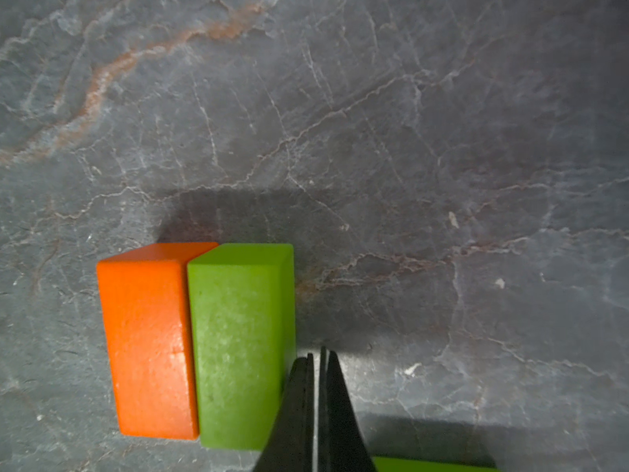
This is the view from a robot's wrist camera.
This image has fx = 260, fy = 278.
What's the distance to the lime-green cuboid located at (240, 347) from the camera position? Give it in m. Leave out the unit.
0.084
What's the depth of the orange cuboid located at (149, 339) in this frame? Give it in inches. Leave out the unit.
3.4
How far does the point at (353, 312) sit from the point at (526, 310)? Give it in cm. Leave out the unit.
6.9
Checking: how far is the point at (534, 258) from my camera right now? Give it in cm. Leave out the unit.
10.6
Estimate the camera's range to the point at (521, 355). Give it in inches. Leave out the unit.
4.4
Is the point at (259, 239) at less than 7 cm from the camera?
No.
